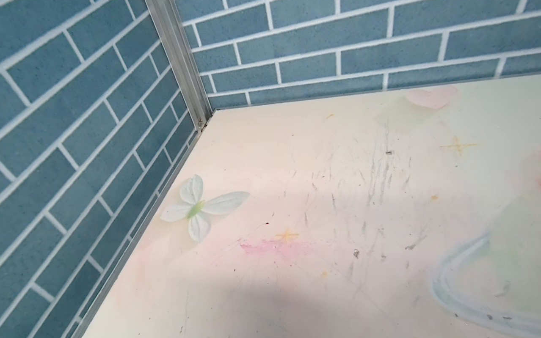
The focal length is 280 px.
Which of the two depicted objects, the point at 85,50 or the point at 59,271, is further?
the point at 85,50

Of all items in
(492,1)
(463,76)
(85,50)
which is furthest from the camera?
(463,76)

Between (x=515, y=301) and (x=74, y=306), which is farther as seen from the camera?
(x=74, y=306)

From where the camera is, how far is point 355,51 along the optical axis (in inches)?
17.86

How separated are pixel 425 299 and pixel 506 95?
0.848 ft

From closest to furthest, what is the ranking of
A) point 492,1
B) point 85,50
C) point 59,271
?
point 59,271 → point 85,50 → point 492,1

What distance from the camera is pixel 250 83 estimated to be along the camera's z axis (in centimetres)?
52.1

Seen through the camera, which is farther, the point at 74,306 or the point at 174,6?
the point at 174,6

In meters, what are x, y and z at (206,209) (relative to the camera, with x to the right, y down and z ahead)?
(-0.081, 0.048, 0.343)

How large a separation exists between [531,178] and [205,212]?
0.306 metres

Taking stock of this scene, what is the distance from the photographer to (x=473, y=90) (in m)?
0.399

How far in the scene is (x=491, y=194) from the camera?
0.293 metres

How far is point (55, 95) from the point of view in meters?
0.279

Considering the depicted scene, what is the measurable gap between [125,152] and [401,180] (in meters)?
0.346

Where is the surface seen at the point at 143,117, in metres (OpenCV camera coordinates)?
(-0.200, -0.075, 0.421)

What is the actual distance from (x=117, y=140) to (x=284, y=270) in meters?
0.279

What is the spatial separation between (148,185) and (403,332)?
0.369 metres

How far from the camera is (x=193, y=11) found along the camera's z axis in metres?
0.461

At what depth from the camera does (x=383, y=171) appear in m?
0.336

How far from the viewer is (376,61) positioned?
457mm

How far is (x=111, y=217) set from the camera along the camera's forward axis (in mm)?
356

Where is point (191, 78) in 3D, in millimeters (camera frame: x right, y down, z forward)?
(-147, -150, 510)

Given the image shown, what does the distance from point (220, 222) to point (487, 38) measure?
0.378 metres
